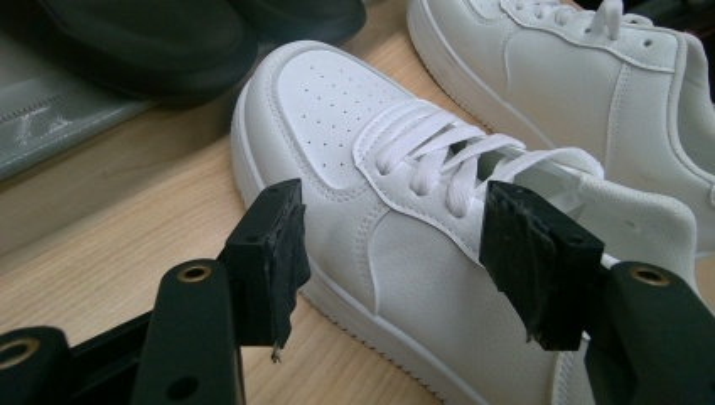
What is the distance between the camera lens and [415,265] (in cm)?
13.5

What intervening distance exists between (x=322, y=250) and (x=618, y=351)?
0.108 meters

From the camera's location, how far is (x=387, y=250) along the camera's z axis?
144 millimetres

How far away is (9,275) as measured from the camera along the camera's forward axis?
0.478ft

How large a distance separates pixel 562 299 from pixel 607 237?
6.1 centimetres

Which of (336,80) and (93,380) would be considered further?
(336,80)

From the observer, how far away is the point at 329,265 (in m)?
0.152

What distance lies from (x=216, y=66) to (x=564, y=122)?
214mm

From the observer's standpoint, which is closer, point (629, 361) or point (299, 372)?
point (629, 361)

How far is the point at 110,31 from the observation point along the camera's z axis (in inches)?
6.85

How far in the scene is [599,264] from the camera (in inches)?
2.79

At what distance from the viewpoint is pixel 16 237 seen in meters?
0.153

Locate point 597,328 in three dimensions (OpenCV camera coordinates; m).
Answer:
(0.046, 0.024, 0.069)

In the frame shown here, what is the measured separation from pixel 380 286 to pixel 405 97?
9.4 centimetres

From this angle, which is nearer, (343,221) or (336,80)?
(343,221)

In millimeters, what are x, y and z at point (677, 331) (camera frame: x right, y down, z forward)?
(48, 19, 55)

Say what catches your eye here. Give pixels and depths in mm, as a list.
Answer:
- black shoes (144,43): 177 mm

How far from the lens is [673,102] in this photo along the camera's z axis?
0.202 metres
